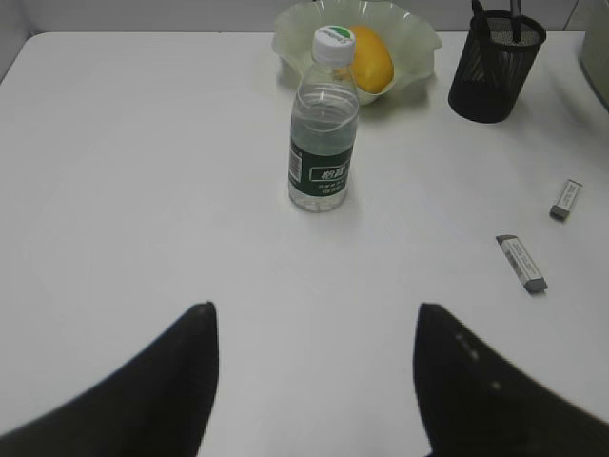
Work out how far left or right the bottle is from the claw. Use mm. right 13 millimeters
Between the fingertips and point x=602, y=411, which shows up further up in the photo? the fingertips
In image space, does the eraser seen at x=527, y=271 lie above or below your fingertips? above
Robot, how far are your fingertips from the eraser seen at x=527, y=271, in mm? around 355 millimeters
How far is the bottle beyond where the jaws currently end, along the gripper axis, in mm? around 282 millimeters
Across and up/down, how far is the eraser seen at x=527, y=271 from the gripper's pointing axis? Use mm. right 192 millimeters, down 123 millimeters
